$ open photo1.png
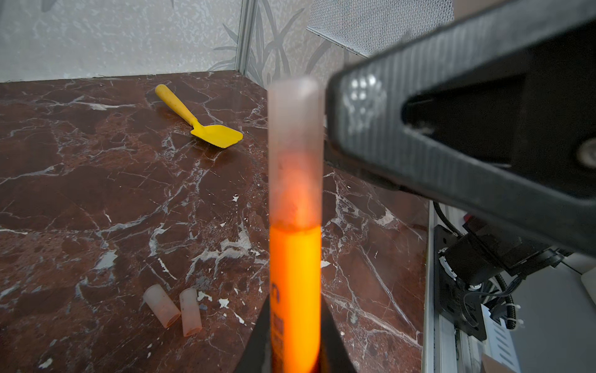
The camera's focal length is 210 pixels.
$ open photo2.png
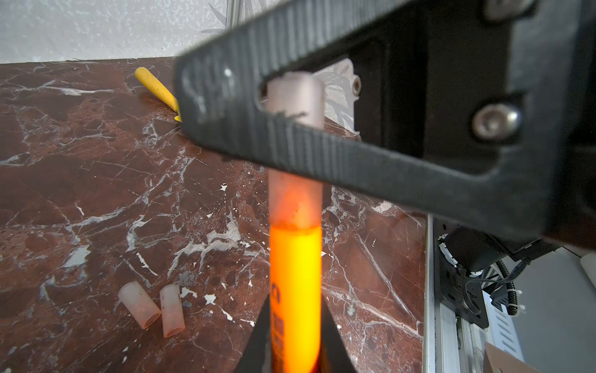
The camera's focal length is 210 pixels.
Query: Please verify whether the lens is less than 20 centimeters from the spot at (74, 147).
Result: Nope
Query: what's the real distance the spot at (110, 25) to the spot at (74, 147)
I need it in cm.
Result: 34.2
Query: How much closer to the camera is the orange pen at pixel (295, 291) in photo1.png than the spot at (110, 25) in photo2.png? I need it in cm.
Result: 38.9
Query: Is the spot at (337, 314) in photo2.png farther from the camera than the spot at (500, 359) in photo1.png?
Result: Nope
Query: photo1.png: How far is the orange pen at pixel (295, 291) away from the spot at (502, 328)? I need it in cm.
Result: 44.3
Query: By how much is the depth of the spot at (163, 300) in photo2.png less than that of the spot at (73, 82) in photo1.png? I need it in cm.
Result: 20.5
